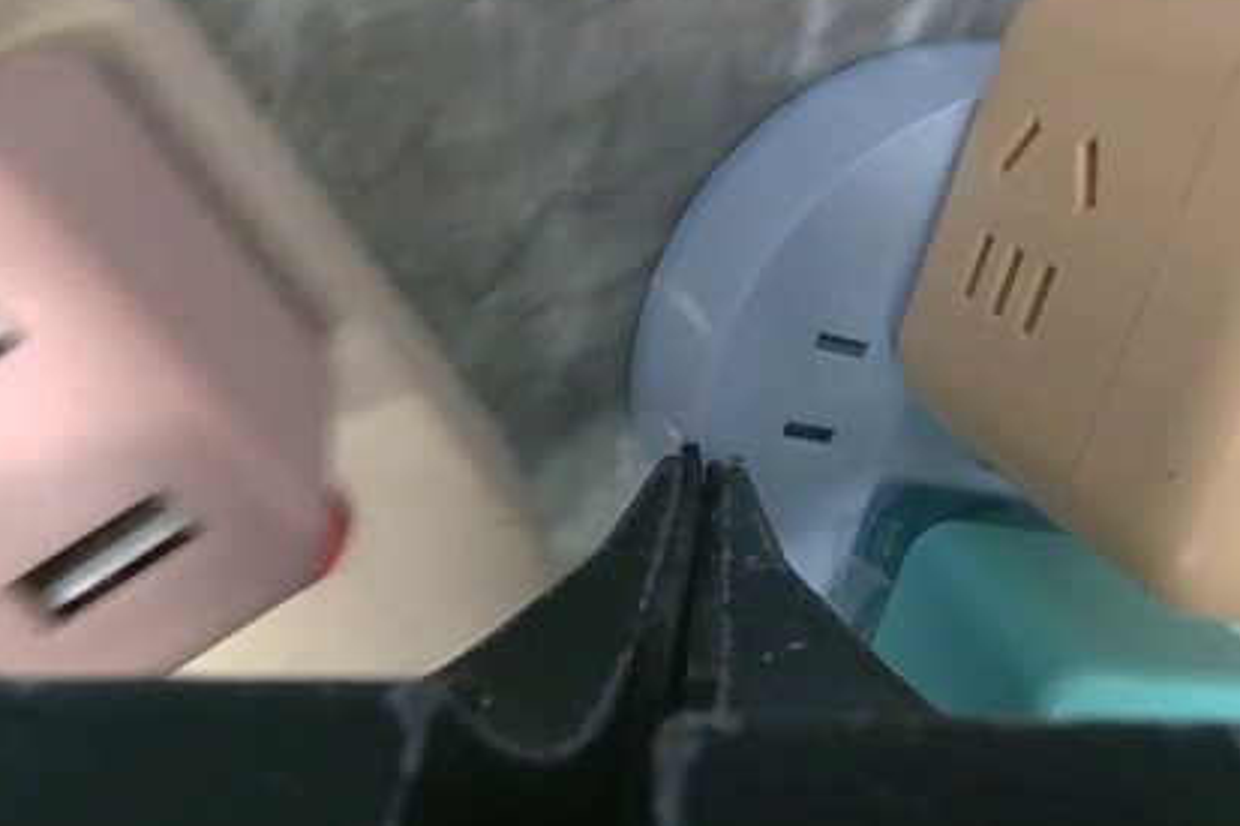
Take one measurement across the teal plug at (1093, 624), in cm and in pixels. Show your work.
True size ≈ 4.2 cm
Opposite edges: (884, 616), (1229, 630)
Size in pixels = √((1229 - 884)² + (630 - 616)²) = 345 px
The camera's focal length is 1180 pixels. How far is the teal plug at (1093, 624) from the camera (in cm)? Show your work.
Depth = focal length · true size / size in pixels = 1180 · 4.2 / 345 = 14.4 cm
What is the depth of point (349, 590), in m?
0.14
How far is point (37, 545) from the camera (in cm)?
7.9
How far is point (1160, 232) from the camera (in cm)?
10.8
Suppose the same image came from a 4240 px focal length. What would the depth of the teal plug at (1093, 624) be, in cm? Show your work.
Depth = focal length · true size / size in pixels = 4240 · 4.2 / 345 = 51.6 cm
